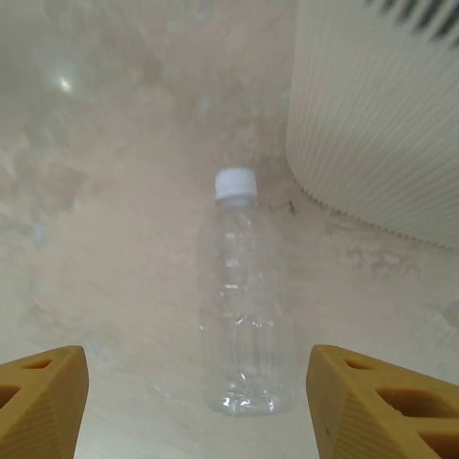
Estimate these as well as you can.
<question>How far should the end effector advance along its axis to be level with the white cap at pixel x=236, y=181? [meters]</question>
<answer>Ignoring sideways offset, the white cap at pixel x=236, y=181 is ahead of the fingertips along the gripper's axis by 0.186 m.</answer>
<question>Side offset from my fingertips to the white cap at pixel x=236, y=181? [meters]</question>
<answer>The lateral shift required before the jaws line up with the white cap at pixel x=236, y=181 is 0.027 m to the right.</answer>
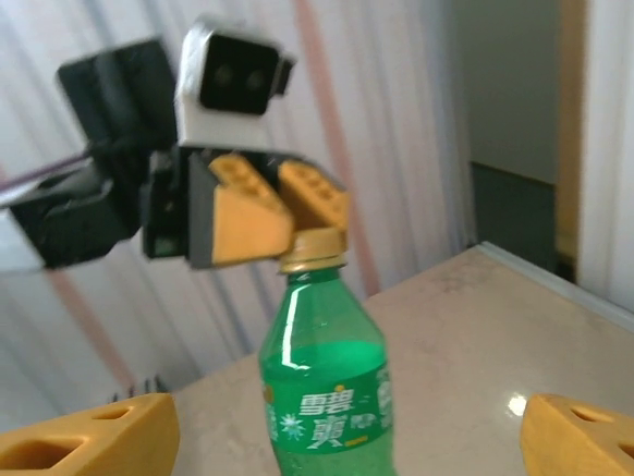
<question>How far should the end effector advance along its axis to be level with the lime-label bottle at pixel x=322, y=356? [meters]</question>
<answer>Ignoring sideways offset, the lime-label bottle at pixel x=322, y=356 is ahead of the fingertips along the gripper's axis by 0.077 m.</answer>
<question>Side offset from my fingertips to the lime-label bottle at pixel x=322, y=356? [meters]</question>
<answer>The lateral shift required before the jaws line up with the lime-label bottle at pixel x=322, y=356 is 0.012 m to the left.</answer>
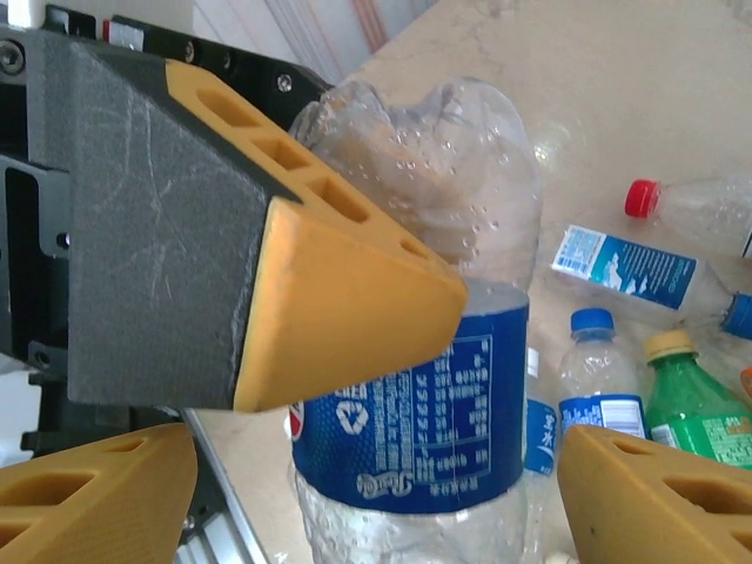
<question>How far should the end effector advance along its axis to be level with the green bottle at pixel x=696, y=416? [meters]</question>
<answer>Ignoring sideways offset, the green bottle at pixel x=696, y=416 is ahead of the fingertips along the gripper's axis by 0.151 m.</answer>
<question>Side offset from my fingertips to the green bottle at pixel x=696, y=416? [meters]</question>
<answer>The lateral shift required before the jaws line up with the green bottle at pixel x=696, y=416 is 0.198 m to the right.</answer>
